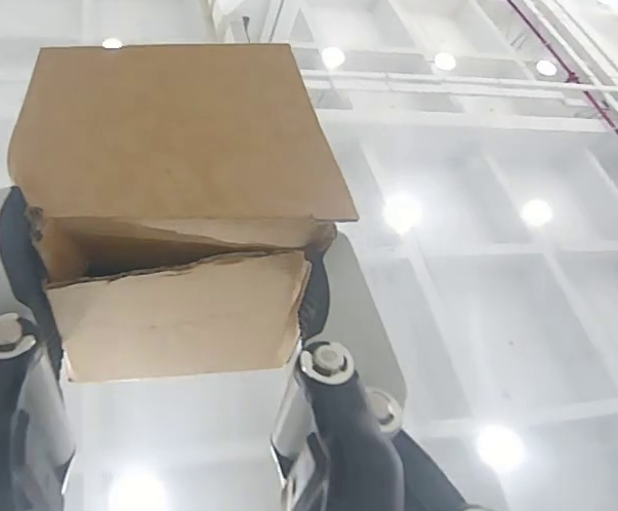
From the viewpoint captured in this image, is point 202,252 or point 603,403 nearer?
point 202,252

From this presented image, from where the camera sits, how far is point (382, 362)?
100mm

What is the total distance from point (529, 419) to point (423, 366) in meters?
1.29

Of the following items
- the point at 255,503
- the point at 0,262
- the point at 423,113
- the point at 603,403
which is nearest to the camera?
the point at 0,262

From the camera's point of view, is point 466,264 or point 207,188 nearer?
point 207,188

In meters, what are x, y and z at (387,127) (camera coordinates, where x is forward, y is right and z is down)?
(7.637, 1.119, -1.861)

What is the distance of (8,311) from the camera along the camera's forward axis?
0.259 ft

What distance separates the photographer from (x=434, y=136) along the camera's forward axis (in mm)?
7872

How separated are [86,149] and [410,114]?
812.4 centimetres

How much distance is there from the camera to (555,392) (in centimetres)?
678.0

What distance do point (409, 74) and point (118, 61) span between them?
866.1 cm

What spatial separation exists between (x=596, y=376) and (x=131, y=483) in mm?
5768

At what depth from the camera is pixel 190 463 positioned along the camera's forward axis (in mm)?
5589

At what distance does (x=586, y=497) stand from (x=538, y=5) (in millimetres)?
6746

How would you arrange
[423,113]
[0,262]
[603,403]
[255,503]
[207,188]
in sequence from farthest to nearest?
[423,113] > [603,403] > [255,503] > [207,188] > [0,262]

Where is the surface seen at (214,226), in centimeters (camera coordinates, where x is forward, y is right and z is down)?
(10.6, -2.0, -0.6)

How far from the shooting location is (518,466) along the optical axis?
248.74 inches

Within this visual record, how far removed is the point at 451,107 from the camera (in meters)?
8.15

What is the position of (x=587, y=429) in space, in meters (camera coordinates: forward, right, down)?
(6.673, 3.201, 2.029)

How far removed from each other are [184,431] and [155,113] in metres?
6.15

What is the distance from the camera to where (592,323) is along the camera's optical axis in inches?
283.32

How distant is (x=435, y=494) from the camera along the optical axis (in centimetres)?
8.6

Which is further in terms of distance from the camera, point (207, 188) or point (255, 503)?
point (255, 503)
